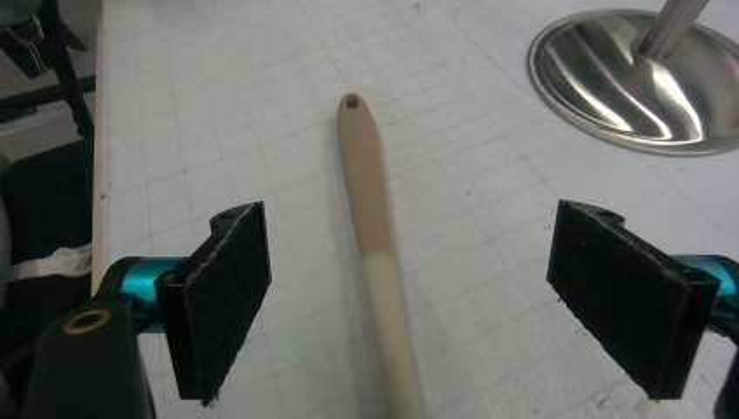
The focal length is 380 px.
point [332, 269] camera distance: 0.19 meters.
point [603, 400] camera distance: 0.15 meters.
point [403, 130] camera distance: 0.24 meters.
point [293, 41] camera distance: 0.30 meters.
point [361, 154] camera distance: 0.21 meters.
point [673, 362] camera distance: 0.06 meters.
